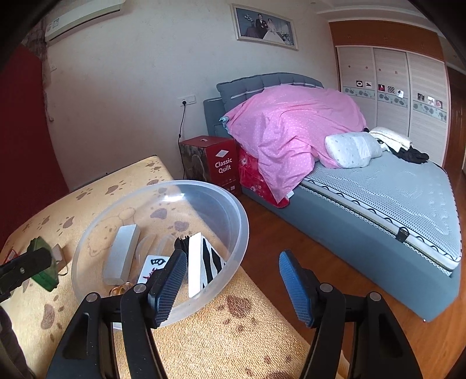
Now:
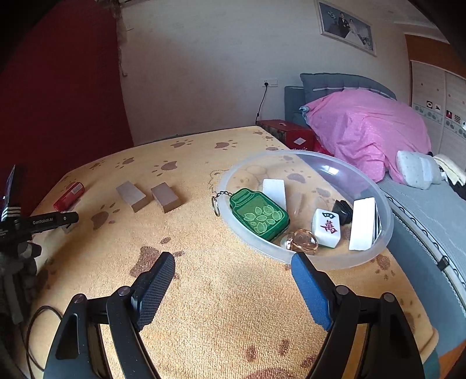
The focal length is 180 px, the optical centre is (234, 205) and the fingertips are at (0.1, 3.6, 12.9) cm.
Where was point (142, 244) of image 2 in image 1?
[45, 302]
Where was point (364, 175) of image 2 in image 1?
[228, 195]
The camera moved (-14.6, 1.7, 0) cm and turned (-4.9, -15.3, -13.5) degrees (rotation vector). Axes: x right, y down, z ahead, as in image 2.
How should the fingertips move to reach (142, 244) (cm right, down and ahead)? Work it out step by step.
Match in image 1: (45, 302)
Lens distortion: too large to triangulate
Depth ~ 19.6 cm
Right of the camera ~ -11.2 cm
Down from the camera ~ 4.7 cm
From the fingertips = (right, down, depth) - fingertips = (-11.2, 4.7, 19.6) - (0.1, 3.6, 12.9) = (-11.3, 1.1, 6.7) cm
Between the fingers? no
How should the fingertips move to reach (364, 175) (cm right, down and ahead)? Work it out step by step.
Match in image 1: (228, 195)
Lens distortion: too large to triangulate
Depth ~ 22.2 cm
Right of the camera ~ 20.2 cm
Down from the camera ~ -4.6 cm
From the fingertips = (right, down, depth) - fingertips = (20.2, -4.6, 22.2) - (0.1, 3.6, 12.9) = (20.1, -8.2, 9.3) cm
Between the fingers? no
